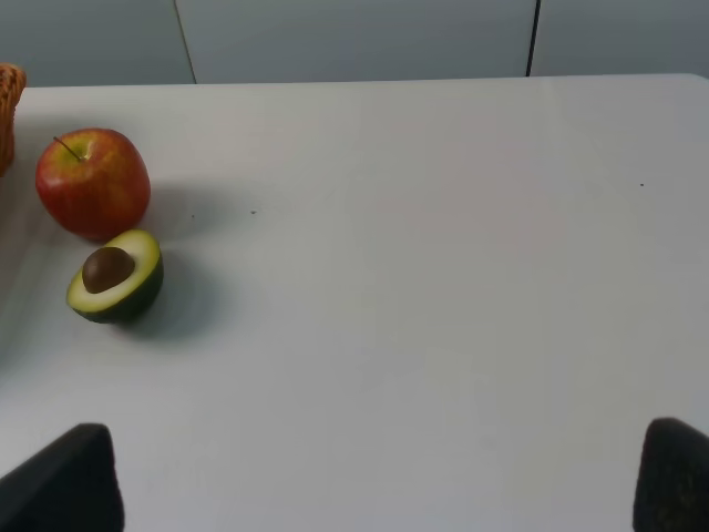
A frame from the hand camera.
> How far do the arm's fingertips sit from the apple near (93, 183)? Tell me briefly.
Distance from the fingertips to the apple near (93, 183): 428 millimeters.
